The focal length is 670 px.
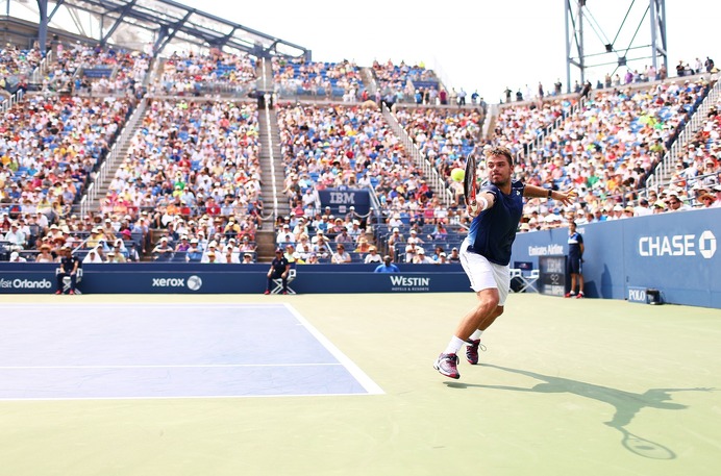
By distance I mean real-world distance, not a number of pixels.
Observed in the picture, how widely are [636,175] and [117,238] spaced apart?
17478mm

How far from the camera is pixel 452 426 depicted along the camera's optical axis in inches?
162

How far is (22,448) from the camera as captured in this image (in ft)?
11.8

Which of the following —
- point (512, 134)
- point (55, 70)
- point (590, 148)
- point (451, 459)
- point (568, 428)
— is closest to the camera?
point (451, 459)

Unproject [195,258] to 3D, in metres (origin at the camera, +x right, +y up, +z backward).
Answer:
(-5.31, -0.67, -21.38)

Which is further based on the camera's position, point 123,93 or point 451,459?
point 123,93

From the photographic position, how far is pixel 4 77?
38.2 metres

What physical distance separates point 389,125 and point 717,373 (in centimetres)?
3100

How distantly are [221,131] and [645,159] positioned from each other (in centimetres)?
1907

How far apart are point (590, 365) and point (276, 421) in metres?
3.65

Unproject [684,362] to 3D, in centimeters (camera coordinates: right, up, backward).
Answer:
(324, -125, -666)

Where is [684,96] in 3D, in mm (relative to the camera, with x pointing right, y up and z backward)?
(13693, 5997, -28156)

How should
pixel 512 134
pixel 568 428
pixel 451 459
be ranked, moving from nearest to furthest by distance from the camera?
pixel 451 459, pixel 568 428, pixel 512 134

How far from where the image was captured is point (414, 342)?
835cm

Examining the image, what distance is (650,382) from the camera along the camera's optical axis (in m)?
5.59

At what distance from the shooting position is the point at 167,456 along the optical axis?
11.4 ft

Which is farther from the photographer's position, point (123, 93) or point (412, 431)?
point (123, 93)

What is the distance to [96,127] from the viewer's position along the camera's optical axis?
107 feet

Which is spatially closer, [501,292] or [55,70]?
[501,292]

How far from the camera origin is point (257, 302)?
52.3ft

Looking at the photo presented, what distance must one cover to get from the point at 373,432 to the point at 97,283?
56.0 ft

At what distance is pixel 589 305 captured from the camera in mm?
14477

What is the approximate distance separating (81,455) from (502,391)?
3143 millimetres
